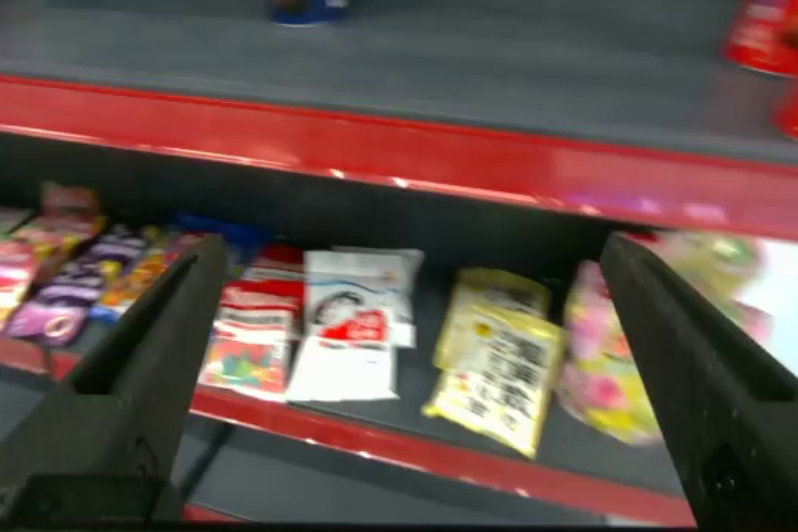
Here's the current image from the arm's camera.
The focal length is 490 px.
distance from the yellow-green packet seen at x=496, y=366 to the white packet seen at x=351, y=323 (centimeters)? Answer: 19.8 centimeters
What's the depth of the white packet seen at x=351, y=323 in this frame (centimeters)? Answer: 66.7 centimeters
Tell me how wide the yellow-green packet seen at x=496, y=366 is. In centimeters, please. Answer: 12.3 centimeters
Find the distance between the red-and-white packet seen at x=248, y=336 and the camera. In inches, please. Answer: 26.4 inches
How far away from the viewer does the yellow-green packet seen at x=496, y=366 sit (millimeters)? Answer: 636 millimeters
